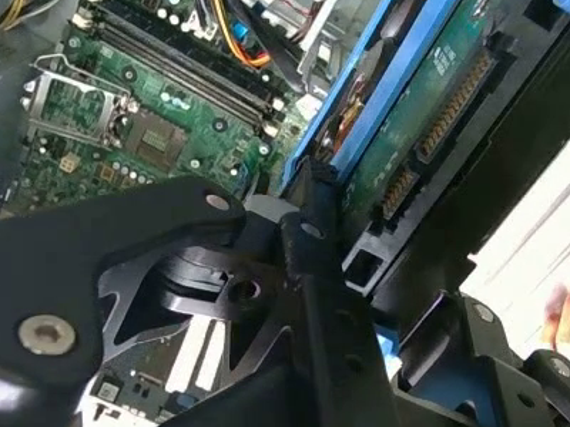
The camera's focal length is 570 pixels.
<question>Check which of the point at [298, 9] and the disk @ [438, 87] is farther from the camera. Answer in a sentence.</question>
<answer>When the point at [298, 9] and the disk @ [438, 87] are compared by camera distance, the farther is the point at [298, 9].</answer>
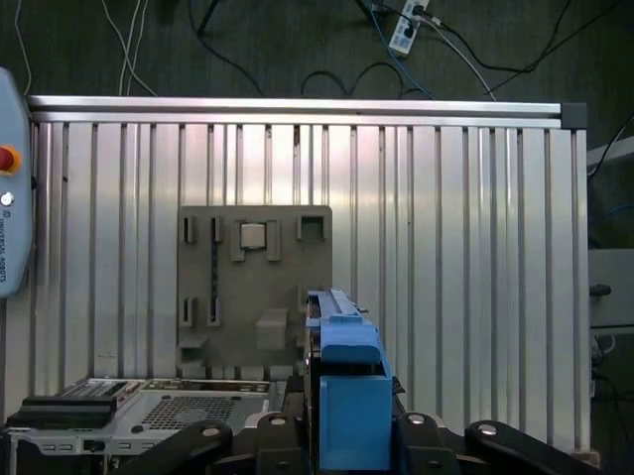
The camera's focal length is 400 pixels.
<question>Check which of the point at [626, 313] and the point at [400, 309] is farther from the camera. Answer in a sentence.</question>
<answer>When the point at [626, 313] and the point at [400, 309] are compared by camera distance, the farther is the point at [626, 313].</answer>
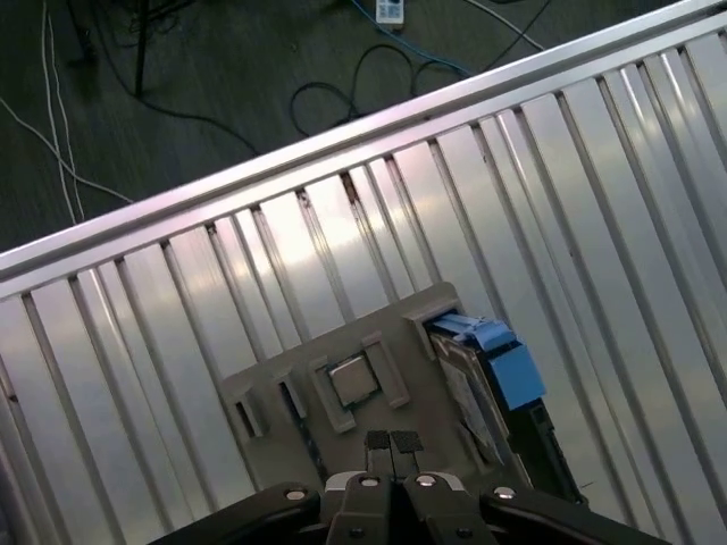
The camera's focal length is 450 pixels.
<question>Check which of the point at [544, 485] and the point at [93, 375] is farther from the camera. Answer in a sentence.</question>
<answer>When the point at [544, 485] and the point at [93, 375] are compared by camera distance, the farther is the point at [93, 375].</answer>
